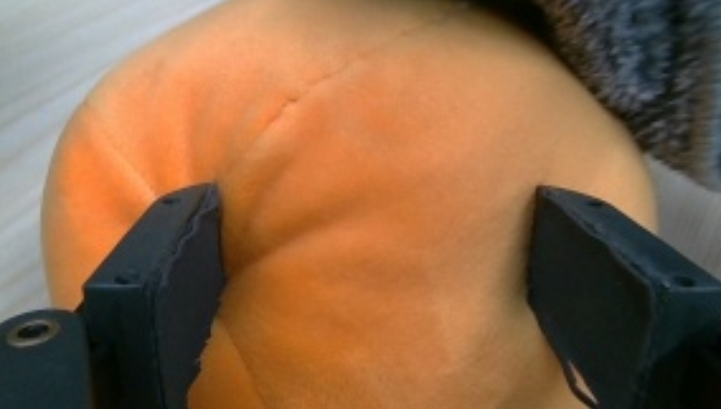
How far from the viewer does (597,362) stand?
0.250 ft

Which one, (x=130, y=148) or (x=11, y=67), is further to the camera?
(x=11, y=67)

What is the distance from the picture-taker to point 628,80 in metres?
0.12

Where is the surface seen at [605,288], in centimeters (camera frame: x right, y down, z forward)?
(3.2, 1.1, 7.5)

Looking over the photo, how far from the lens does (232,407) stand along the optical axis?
86 millimetres

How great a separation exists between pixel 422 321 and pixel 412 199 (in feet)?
0.06

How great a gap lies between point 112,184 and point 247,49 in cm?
3.6

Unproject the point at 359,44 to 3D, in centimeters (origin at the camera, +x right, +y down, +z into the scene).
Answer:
(0.0, -2.9, 9.9)

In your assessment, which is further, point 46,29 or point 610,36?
point 46,29

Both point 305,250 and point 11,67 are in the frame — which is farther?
point 11,67

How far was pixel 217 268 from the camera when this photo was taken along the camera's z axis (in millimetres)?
90

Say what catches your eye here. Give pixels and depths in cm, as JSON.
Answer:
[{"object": "orange plush ball", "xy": [361, 278], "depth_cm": 8.8}]

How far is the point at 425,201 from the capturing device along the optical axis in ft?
0.30

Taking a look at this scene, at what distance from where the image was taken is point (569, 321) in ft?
0.27

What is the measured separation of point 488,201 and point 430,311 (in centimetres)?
2.1

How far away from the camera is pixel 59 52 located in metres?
0.21

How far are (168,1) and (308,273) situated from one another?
0.676 feet

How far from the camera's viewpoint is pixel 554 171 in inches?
3.93
